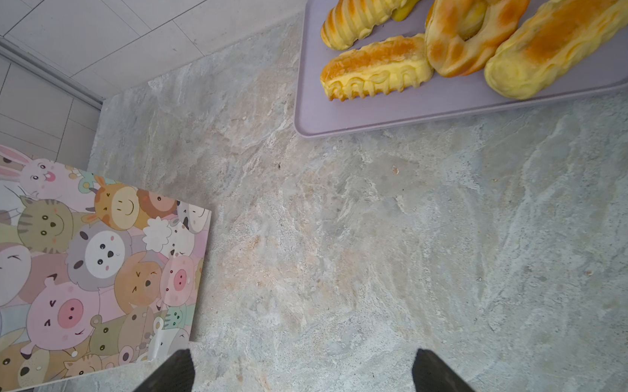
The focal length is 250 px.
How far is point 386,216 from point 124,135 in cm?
66.4

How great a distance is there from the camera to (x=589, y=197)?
256 millimetres

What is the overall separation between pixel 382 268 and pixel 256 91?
1.205ft

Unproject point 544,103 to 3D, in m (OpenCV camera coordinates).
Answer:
(0.241, -0.089, 0.290)

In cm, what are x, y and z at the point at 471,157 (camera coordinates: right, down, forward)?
(18.0, -3.9, 30.5)

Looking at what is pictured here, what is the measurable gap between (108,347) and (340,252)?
0.30m

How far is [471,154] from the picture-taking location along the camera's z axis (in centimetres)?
30.7

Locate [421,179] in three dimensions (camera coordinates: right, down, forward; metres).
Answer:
(0.129, -0.016, 0.318)

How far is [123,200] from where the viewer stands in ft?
1.00

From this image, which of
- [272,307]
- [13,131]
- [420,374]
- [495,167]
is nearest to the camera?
[420,374]

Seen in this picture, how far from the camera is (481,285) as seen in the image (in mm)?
262

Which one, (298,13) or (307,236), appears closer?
(307,236)

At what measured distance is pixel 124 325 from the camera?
288mm

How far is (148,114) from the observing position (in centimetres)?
60.4

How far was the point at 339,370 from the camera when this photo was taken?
0.939ft

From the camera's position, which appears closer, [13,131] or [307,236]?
[307,236]

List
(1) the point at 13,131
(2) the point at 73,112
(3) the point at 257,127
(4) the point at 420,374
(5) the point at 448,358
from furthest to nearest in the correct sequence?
(2) the point at 73,112, (1) the point at 13,131, (3) the point at 257,127, (5) the point at 448,358, (4) the point at 420,374

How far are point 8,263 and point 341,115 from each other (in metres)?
0.40

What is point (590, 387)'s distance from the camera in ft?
0.70

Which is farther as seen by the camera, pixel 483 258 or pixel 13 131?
pixel 13 131

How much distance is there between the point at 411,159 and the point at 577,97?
0.16 m

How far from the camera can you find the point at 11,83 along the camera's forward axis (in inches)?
23.00

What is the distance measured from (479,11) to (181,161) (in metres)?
0.51
